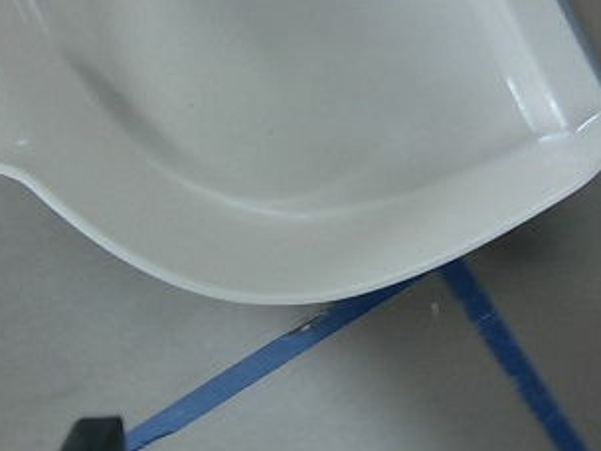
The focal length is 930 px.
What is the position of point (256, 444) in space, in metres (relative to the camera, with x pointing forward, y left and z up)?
(0.349, 0.016, -0.082)

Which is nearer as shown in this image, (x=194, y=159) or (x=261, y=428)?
(x=194, y=159)

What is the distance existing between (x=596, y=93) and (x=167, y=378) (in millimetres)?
181

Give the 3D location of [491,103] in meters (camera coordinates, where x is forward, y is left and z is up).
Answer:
(0.309, -0.064, 0.041)

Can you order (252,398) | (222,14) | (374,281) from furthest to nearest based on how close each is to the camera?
(252,398), (222,14), (374,281)

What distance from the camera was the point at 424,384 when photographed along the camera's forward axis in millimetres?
345

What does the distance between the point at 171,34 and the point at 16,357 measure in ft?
0.422

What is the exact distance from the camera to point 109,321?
0.333 meters

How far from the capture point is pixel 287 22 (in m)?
0.301

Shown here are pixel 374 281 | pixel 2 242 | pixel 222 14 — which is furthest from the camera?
pixel 2 242

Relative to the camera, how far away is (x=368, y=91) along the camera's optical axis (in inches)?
12.11

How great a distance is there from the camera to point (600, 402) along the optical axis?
0.349m

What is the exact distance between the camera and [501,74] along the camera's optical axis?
307 millimetres

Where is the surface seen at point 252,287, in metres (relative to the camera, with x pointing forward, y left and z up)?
(0.267, 0.014, -0.018)

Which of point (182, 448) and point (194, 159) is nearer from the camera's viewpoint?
point (194, 159)

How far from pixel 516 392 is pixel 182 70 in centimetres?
17.1

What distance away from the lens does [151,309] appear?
1.090ft

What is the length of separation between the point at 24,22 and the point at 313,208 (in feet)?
0.360

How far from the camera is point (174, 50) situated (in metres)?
0.302

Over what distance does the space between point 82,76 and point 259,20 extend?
6.0 cm

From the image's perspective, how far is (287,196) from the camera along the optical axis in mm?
315

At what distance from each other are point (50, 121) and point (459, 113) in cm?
13.3

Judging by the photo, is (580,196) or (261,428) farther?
(261,428)
